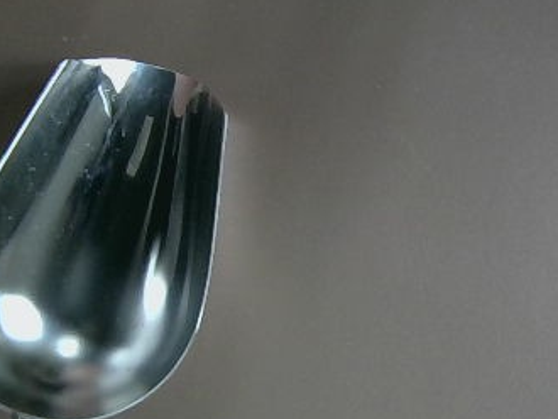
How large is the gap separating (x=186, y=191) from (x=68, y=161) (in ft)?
0.155

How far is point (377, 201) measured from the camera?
0.336 m

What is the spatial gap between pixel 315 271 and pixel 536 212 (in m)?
0.100

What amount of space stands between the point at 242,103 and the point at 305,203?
50 millimetres

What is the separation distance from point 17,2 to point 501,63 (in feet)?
0.677

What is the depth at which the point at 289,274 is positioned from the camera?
1.111 ft

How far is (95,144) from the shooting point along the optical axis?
32.7cm

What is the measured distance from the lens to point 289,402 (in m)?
0.338

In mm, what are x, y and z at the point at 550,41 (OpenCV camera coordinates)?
(117, -73, 330)

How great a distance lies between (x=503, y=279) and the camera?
0.331m

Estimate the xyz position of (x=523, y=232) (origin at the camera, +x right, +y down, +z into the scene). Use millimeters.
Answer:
(106, 10, 330)

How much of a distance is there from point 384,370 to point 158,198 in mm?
120

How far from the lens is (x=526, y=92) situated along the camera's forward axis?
331 millimetres

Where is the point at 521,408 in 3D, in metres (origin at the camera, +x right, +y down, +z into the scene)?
(0.106, 0.087, 0.329)

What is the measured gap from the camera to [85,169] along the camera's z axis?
0.325 metres

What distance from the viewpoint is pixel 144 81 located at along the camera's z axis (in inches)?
13.23

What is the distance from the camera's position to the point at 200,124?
331 millimetres

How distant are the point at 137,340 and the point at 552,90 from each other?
203mm
